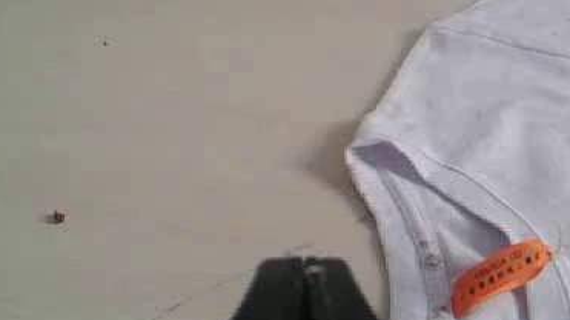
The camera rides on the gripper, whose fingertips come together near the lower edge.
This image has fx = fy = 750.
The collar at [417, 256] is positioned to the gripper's right.
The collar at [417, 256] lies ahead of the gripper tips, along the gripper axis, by 21 cm.
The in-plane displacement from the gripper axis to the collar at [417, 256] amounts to 5 cm to the right and 12 cm down.
